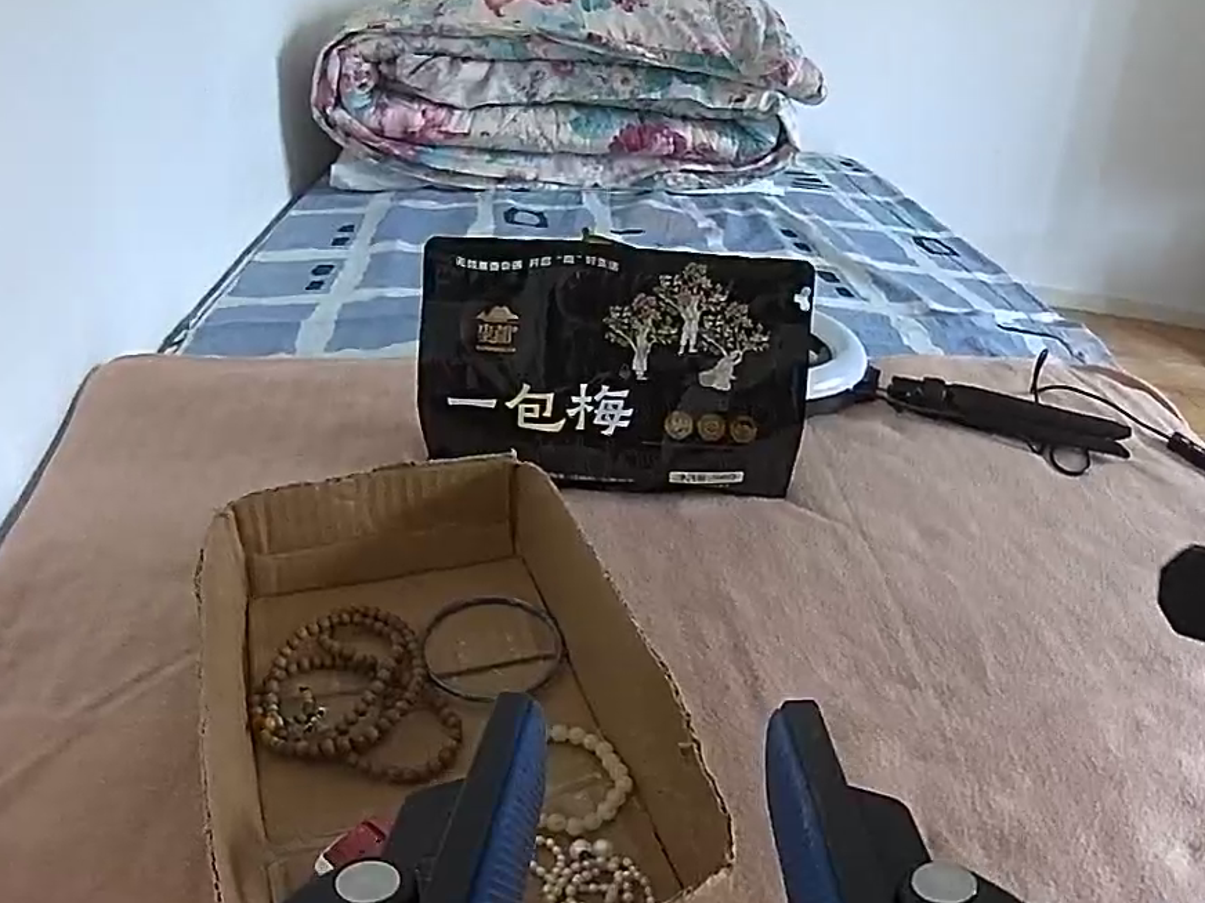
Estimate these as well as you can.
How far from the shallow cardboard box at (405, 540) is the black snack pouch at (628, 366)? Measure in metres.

Approximately 0.169 m.

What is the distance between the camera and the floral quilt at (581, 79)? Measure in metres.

Looks like 1.104 m.

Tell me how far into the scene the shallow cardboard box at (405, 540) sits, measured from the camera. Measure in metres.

It's roughly 0.435 m from the lens.

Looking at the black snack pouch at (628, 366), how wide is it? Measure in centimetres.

Something like 14.6 cm.

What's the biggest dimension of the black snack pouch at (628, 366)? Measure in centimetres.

Around 23.3 cm long.

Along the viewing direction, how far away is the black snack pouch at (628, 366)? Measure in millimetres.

It's roughly 506 mm from the lens.

